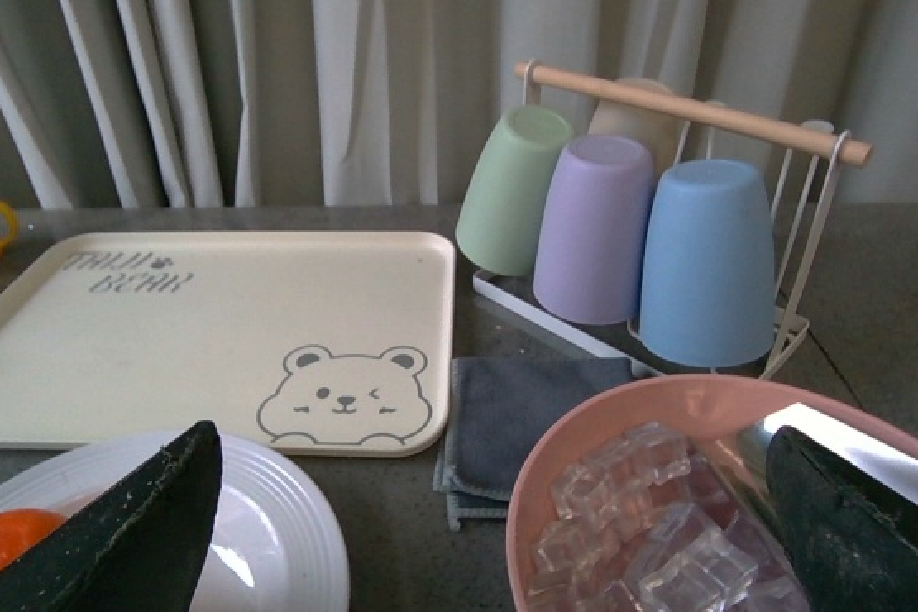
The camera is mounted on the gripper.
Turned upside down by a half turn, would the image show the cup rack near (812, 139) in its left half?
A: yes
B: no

A

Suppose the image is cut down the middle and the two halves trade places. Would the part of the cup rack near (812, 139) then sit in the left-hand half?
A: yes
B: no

A

